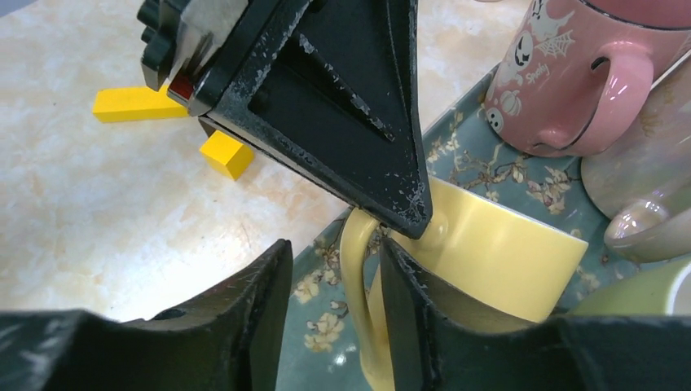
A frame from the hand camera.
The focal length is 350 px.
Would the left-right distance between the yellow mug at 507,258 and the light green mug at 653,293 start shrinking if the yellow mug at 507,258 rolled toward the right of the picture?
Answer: yes
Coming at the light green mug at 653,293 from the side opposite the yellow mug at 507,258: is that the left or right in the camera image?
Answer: right
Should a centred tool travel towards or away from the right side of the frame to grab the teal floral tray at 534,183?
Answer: towards
